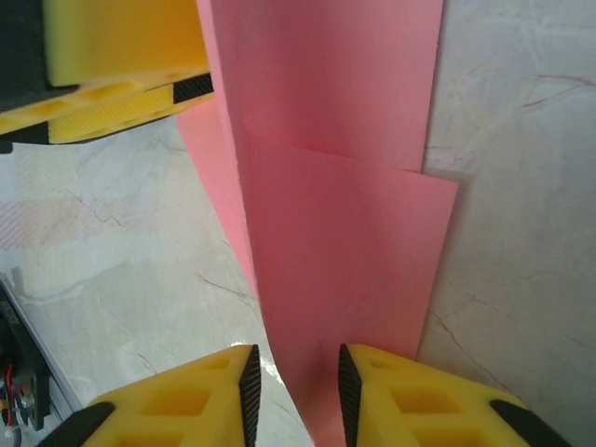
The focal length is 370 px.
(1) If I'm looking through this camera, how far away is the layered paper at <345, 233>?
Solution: Roughly 9 centimeters
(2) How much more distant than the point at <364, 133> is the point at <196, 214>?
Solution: Roughly 5 centimeters
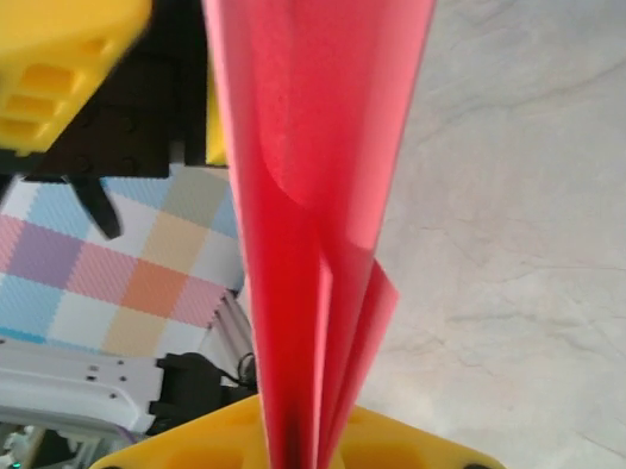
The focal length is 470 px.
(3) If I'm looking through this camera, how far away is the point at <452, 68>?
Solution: Roughly 49 centimeters
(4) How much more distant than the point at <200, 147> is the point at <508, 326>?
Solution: Roughly 17 centimeters
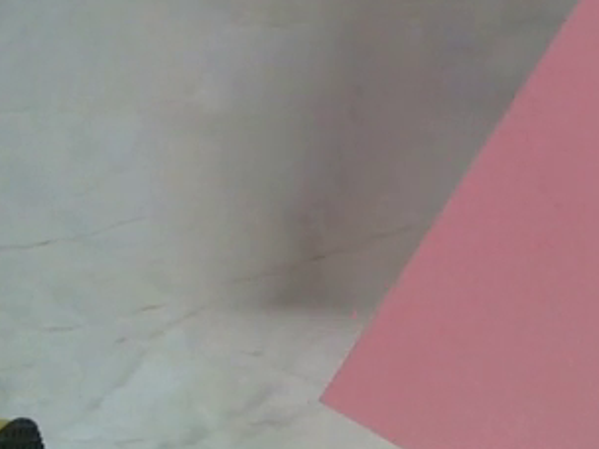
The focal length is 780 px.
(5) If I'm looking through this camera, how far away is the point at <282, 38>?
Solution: Roughly 25 centimeters
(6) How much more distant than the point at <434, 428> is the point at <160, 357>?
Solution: Roughly 4 centimeters
